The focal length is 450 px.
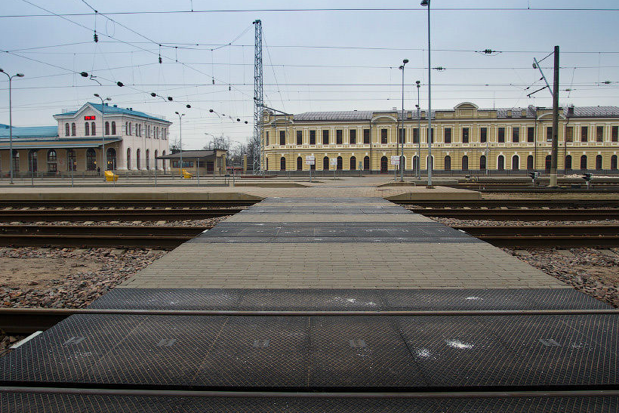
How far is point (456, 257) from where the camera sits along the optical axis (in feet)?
25.6

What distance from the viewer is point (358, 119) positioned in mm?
71683

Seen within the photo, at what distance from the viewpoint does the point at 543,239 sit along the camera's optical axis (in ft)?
34.3

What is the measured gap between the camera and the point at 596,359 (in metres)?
3.71

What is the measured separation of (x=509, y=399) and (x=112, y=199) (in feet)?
64.2

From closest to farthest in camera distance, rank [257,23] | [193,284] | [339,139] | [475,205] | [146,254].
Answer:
[193,284] < [146,254] < [475,205] < [257,23] < [339,139]

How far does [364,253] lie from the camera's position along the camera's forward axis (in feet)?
26.7

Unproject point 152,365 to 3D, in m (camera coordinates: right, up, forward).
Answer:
(-1.25, -1.27, 3.59)

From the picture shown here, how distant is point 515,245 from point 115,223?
1161cm

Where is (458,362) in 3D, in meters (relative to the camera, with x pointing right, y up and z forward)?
(1.20, -1.25, 3.67)

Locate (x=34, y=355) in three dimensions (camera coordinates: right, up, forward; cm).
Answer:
(-233, -126, 377)

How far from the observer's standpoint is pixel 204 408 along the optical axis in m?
3.00

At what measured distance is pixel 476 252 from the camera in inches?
326

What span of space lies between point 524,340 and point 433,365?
1071 millimetres

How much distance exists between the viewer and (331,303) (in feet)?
17.1

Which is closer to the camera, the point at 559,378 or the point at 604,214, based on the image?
the point at 559,378

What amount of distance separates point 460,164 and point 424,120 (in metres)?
9.06

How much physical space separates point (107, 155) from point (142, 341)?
7156 cm

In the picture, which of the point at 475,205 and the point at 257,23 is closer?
the point at 475,205

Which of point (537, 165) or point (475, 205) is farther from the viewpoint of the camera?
point (537, 165)

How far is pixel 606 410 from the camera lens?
3.00 m

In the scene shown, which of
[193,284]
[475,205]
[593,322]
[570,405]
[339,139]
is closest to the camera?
[570,405]

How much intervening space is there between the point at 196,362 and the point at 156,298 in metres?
1.99
